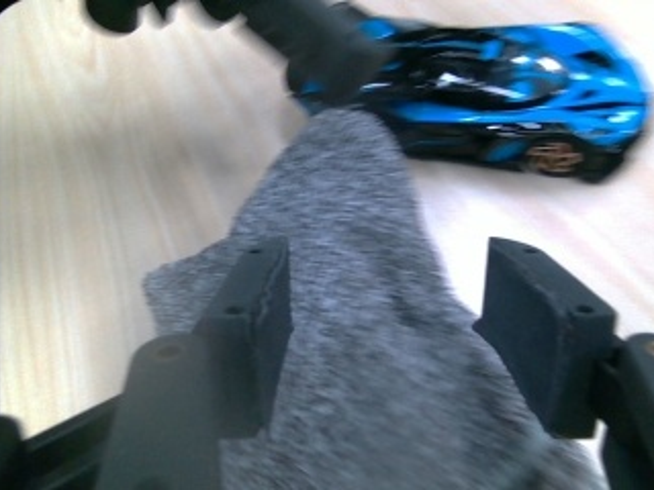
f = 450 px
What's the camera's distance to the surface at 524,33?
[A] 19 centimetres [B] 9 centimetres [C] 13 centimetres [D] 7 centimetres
A
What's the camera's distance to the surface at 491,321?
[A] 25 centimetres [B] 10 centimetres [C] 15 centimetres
B
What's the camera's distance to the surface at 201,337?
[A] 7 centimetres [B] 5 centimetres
A
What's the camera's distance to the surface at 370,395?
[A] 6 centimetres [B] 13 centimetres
B
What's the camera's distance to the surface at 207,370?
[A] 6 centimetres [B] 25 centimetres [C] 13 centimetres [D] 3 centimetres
A
